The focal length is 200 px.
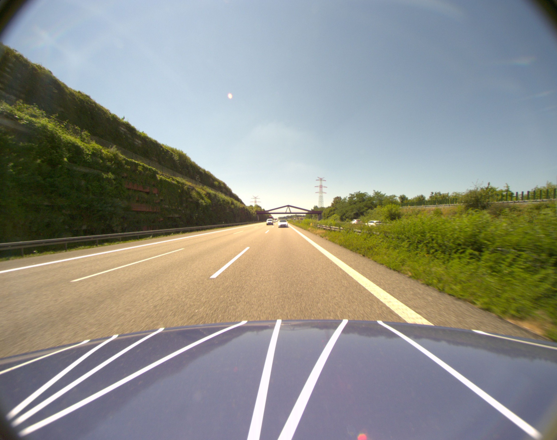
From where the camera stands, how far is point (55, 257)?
10310mm

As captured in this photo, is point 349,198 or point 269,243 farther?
point 349,198

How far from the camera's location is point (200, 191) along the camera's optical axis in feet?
133

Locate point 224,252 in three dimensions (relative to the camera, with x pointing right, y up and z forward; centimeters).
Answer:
(-283, -158, 1004)

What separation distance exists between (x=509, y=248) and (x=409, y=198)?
261 feet

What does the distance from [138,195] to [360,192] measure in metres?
71.8

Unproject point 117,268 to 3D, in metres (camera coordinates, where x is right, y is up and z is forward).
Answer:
(-5.99, -1.72, 7.21)

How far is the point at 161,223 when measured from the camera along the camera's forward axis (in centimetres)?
2589

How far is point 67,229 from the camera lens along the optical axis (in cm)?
1471

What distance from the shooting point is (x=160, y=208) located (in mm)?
26618

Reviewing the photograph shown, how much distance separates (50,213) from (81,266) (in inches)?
411

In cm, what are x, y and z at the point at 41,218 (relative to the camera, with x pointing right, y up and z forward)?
(-1585, 25, 1303)

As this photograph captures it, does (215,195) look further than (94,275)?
Yes

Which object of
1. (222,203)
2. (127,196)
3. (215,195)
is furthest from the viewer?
(222,203)

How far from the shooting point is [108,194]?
722 inches

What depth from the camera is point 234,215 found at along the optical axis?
66131mm

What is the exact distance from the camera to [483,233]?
14.9ft

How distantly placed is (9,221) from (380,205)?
80837 mm

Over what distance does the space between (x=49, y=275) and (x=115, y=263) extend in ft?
6.08

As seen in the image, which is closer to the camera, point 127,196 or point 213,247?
point 213,247

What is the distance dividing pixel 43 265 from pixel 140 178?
18142 millimetres

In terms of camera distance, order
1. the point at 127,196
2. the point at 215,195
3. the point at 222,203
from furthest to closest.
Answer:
1. the point at 222,203
2. the point at 215,195
3. the point at 127,196

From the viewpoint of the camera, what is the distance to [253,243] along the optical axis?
1373 cm
